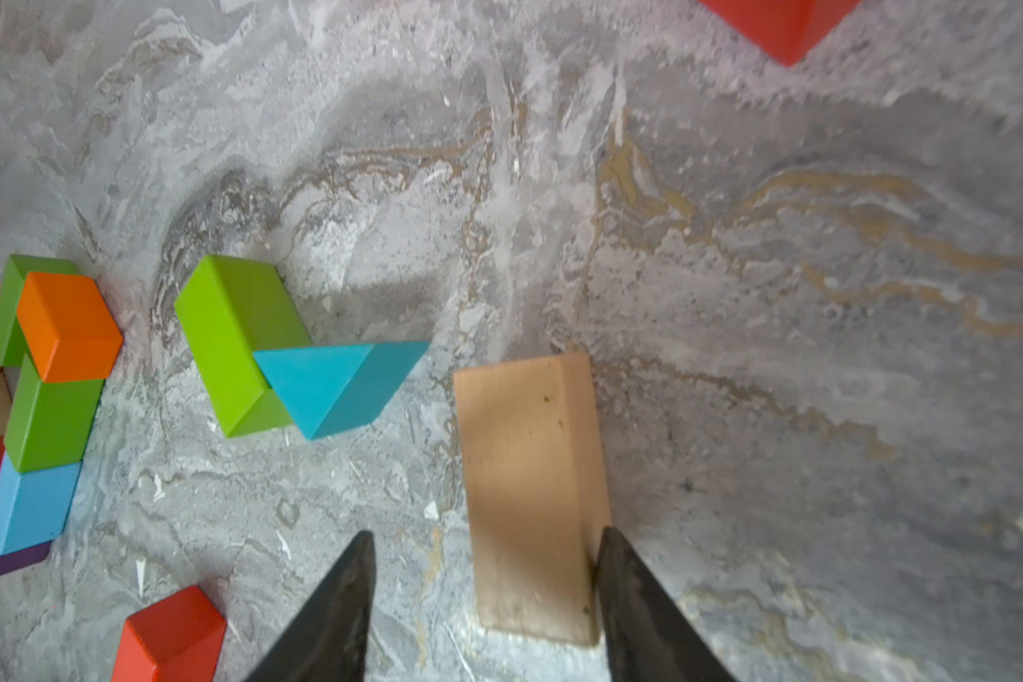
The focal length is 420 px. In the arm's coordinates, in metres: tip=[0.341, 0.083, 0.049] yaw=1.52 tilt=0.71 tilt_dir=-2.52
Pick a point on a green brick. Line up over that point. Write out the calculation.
Green brick: at (51, 415)
Spot straight below the gripper: (506, 541)
Offset right in the picture ≈ -0.299 m
Offset up in the picture ≈ 0.005 m
Picture right, in the arm's axes = (cos(yaw), sin(yaw)) = (cos(1.52), sin(1.52)) = (0.051, 0.999)
Picture up, in the arm's axes = (-sin(yaw), cos(yaw)) = (-0.999, 0.051)
Move = offset right × picture right + offset up × picture up = -0.299 × (0.051, 0.999) + 0.005 × (-0.999, 0.051) = (-0.020, -0.298) m
Goal = tip + move = (0.341, 0.083) + (-0.020, -0.298) = (0.321, -0.215) m
Length of the move = √((-0.020)² + (-0.298)²) = 0.299 m
Lined up before the move (within 0.02 m)? 0.299 ≥ 0.02, so no
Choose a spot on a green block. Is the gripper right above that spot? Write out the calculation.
Green block: at (235, 310)
Spot straight below the gripper: (506, 541)
Offset right in the picture ≈ -0.109 m
Offset up in the picture ≈ 0.056 m
Picture right, in the arm's axes = (cos(yaw), sin(yaw)) = (cos(1.52), sin(1.52)) = (0.051, 0.999)
Picture up, in the arm's axes = (-sin(yaw), cos(yaw)) = (-0.999, 0.051)
Move = offset right × picture right + offset up × picture up = -0.109 × (0.051, 0.999) + 0.056 × (-0.999, 0.051) = (-0.062, -0.106) m
Goal = tip + move = (0.341, 0.083) + (-0.062, -0.106) = (0.279, -0.023) m
Length of the move = √((-0.062)² + (-0.106)²) = 0.123 m
Lined up (within 0.02 m)? 0.123 ≥ 0.02, so no
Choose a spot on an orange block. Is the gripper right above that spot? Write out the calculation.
Orange block: at (72, 334)
Spot straight below the gripper: (506, 541)
Offset right in the picture ≈ -0.268 m
Offset up in the picture ≈ 0.048 m
Picture right, in the arm's axes = (cos(yaw), sin(yaw)) = (cos(1.52), sin(1.52)) = (0.051, 0.999)
Picture up, in the arm's axes = (-sin(yaw), cos(yaw)) = (-0.999, 0.051)
Move = offset right × picture right + offset up × picture up = -0.268 × (0.051, 0.999) + 0.048 × (-0.999, 0.051) = (-0.062, -0.265) m
Goal = tip + move = (0.341, 0.083) + (-0.062, -0.265) = (0.279, -0.182) m
Length of the move = √((-0.062)² + (-0.265)²) = 0.272 m
Lined up (within 0.02 m)? 0.272 ≥ 0.02, so no
